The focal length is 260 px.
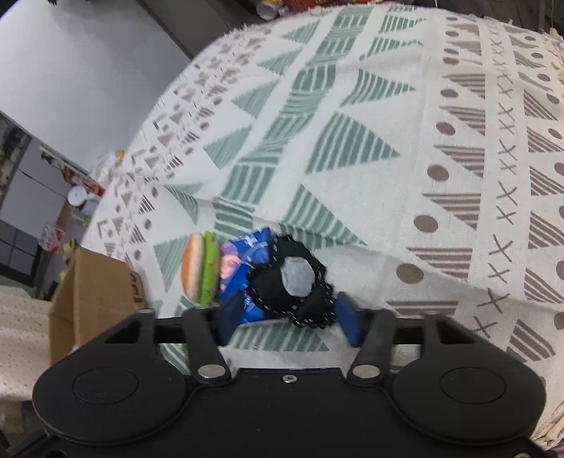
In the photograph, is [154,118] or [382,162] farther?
[154,118]

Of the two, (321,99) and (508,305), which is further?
(321,99)

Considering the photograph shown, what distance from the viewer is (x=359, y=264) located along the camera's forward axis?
172mm

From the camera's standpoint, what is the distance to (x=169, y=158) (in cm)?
36.6

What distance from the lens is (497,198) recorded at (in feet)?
0.483

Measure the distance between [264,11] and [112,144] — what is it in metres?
1.033

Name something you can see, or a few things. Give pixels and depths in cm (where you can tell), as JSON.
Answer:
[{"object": "tablecloth", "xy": [387, 106], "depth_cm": 20.7}, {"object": "blue tissue pack", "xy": [246, 261]}, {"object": "black stitched plush", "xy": [292, 282], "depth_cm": 16.1}]

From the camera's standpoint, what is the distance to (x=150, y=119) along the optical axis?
1.529 feet

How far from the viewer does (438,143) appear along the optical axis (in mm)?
179

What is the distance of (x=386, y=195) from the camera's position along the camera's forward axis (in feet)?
0.596

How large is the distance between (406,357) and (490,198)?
0.416 feet

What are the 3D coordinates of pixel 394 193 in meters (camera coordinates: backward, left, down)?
(-0.180, -0.077, -0.028)

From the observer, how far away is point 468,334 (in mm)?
66

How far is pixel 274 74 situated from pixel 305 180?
20.6 centimetres

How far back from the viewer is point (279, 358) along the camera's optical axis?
0.175 meters

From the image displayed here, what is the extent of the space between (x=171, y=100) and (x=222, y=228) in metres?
0.364

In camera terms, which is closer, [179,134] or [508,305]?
[508,305]

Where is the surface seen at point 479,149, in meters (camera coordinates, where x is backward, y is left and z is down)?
(-0.164, -0.153, -0.067)
